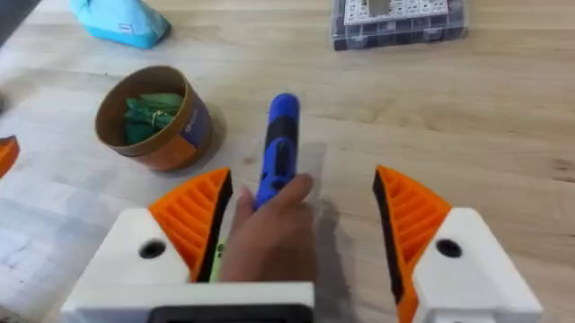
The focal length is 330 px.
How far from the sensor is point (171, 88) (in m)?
0.481

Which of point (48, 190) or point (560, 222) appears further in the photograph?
point (48, 190)

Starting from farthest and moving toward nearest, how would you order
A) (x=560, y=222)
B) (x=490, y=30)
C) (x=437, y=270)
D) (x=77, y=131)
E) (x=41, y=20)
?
1. (x=41, y=20)
2. (x=77, y=131)
3. (x=490, y=30)
4. (x=560, y=222)
5. (x=437, y=270)

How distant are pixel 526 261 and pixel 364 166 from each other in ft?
0.679

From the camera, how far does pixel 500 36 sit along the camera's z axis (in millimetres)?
417

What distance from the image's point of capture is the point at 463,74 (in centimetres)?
42.3

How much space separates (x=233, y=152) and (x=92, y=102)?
36.1 centimetres

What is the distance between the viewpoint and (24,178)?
678mm

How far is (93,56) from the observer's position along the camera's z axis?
69.9 cm

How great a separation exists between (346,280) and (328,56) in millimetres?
322

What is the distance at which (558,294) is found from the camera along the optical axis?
0.344 meters

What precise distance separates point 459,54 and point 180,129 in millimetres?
377

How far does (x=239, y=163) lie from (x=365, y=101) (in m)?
0.212

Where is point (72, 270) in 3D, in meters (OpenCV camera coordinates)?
(-0.328, 0.170, 0.491)

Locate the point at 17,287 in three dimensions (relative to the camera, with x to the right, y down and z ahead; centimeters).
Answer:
(-42.5, 20.3, 50.9)

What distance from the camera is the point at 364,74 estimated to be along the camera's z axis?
18.59 inches

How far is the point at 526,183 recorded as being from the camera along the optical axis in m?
0.374

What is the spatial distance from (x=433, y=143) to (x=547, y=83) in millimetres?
143

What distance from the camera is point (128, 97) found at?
0.473 m

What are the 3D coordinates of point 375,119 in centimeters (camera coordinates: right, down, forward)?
(11.5, -5.1, 45.2)

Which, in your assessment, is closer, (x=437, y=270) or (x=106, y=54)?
(x=437, y=270)

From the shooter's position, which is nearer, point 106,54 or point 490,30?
point 490,30

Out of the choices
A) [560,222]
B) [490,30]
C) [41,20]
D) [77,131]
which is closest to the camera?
[560,222]
